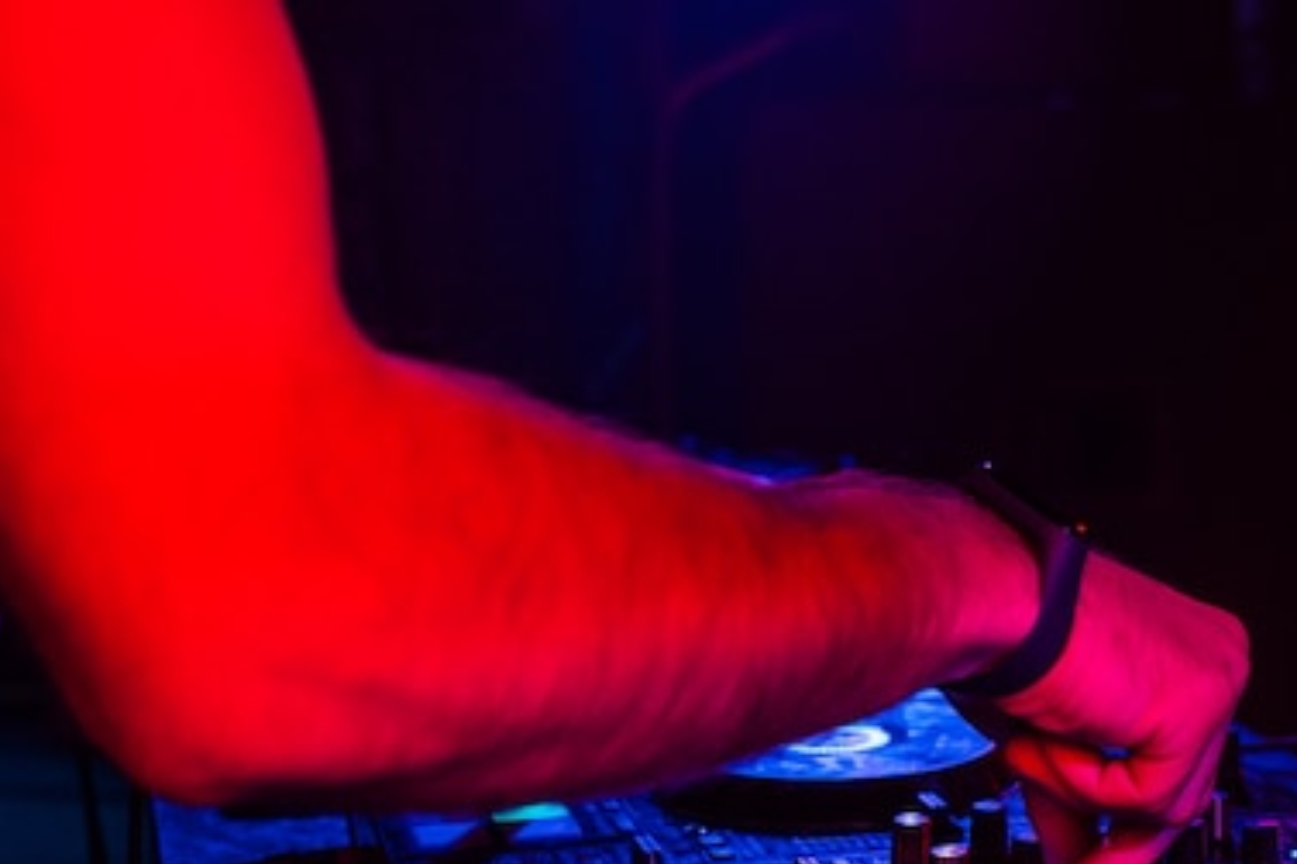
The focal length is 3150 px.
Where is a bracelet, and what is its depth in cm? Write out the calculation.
Pixel: (1054, 586)
Edge pixels: (989, 466), (1030, 683)
Size in the image = sqrt((1030 - 989)^2 + (683 - 466)^2) = 221 px
True size ≈ 6.1 cm
Depth = focal length * true size / size in the image = 3150 * 6.1 / 221 = 86.9 cm
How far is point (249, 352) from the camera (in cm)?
68.8
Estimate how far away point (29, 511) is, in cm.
68.6
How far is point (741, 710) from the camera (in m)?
0.778
